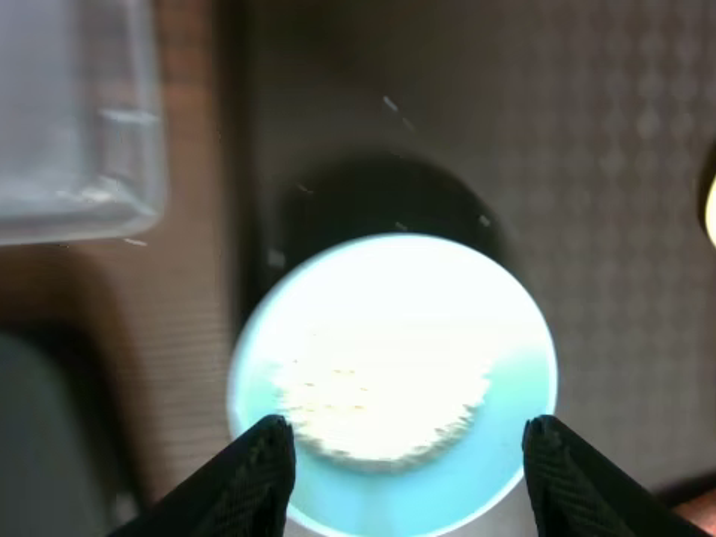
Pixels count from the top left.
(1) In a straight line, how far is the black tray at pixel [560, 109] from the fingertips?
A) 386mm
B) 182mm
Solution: B
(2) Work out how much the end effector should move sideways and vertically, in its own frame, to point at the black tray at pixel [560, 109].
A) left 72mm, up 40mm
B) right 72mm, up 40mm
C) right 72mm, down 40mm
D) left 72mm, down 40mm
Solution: B
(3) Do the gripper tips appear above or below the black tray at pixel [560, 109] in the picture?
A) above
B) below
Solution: B
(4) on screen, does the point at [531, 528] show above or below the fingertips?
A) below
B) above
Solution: A
